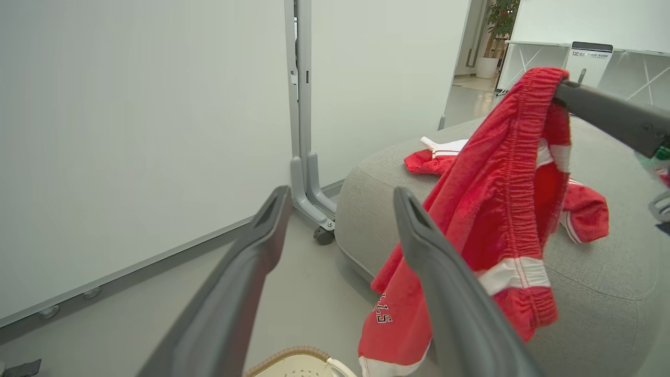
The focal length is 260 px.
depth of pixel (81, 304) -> 23.3 in
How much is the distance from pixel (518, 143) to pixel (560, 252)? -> 11.5 in
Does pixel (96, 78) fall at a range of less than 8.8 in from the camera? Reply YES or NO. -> NO
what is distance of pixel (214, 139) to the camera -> 25.3 in
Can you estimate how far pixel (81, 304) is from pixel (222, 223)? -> 15.0 in
